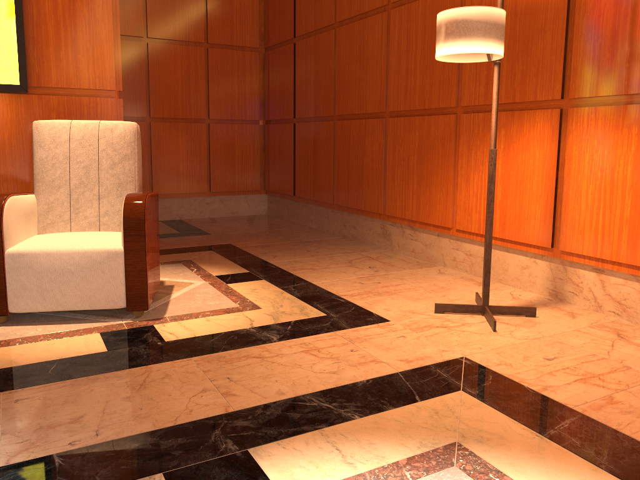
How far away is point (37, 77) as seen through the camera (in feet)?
10.8

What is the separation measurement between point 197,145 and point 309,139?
4.44 feet

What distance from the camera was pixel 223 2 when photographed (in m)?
5.95

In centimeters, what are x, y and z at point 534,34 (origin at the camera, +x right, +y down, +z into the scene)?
(118, -100, 304)

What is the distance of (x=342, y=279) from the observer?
3501 mm

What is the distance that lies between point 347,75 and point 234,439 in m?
3.67

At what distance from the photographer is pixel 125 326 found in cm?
258

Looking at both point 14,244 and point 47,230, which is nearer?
point 14,244

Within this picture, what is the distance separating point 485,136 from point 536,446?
2183 millimetres

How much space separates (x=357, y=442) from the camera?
1.60 meters

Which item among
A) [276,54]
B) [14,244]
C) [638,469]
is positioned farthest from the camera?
[276,54]

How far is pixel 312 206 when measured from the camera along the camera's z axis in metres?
5.56

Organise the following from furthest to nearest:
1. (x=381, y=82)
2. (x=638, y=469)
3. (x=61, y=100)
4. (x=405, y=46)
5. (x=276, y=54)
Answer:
(x=276, y=54)
(x=381, y=82)
(x=405, y=46)
(x=61, y=100)
(x=638, y=469)

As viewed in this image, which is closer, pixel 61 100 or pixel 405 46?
pixel 61 100

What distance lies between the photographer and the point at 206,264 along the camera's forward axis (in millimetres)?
3875

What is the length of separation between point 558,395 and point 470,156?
6.24 ft

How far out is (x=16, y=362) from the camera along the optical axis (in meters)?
2.16

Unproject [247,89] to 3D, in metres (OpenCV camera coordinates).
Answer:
(-0.82, -1.44, 6.20)

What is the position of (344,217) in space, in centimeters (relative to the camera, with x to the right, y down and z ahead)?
(22, -1, 502)

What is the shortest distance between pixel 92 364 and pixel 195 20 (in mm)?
4556

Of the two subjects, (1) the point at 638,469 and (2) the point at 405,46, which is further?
(2) the point at 405,46

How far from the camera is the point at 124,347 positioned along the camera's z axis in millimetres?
2316

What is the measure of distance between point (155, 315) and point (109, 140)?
99 centimetres
